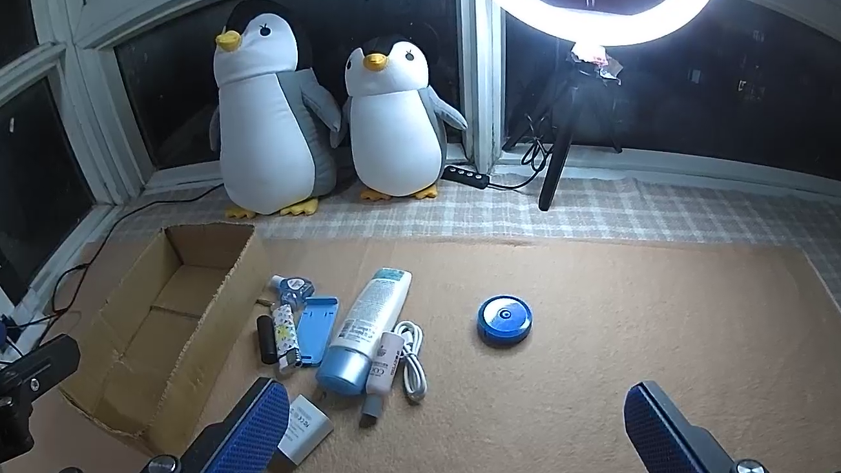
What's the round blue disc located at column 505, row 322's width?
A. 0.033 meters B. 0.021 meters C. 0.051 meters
C
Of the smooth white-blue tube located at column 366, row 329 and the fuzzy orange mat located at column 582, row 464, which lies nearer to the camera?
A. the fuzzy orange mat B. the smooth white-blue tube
A
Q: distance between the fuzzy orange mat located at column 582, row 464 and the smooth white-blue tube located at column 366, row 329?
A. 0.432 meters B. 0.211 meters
B
